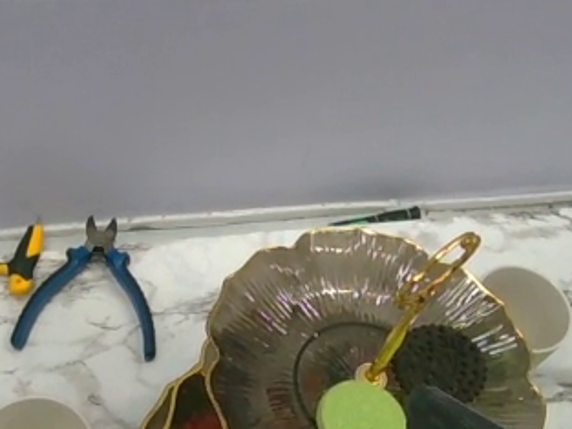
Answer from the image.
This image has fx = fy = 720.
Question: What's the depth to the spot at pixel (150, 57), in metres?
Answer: Roughly 0.561 metres

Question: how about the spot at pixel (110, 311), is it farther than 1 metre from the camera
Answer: No

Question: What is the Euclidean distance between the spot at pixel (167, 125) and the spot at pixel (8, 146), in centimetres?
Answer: Roughly 13.4 centimetres

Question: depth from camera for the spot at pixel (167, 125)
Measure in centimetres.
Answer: Roughly 61.7 centimetres

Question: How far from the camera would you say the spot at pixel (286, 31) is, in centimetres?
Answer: Roughly 57.5 centimetres

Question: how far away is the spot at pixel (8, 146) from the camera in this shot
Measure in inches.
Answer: Roughly 23.3 inches

